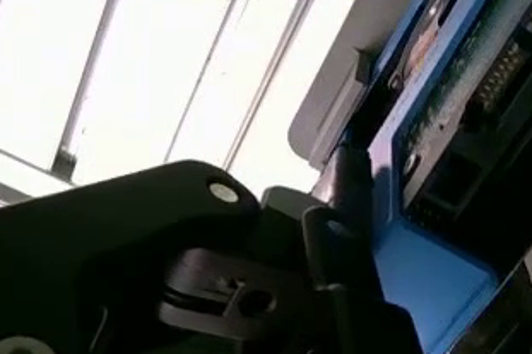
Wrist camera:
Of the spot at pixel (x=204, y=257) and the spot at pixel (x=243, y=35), the spot at pixel (x=204, y=257) is higher.
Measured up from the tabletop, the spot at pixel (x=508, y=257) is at 15.4 cm.
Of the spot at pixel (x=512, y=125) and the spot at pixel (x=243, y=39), the spot at pixel (x=512, y=125) is higher.
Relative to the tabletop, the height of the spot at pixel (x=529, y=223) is 15.4 cm.
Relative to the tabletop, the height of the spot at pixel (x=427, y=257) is 15.4 cm.
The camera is 25.5 cm above the tabletop.
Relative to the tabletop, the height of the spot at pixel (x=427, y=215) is 15.1 cm.
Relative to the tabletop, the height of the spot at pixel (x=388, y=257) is 15.3 cm.
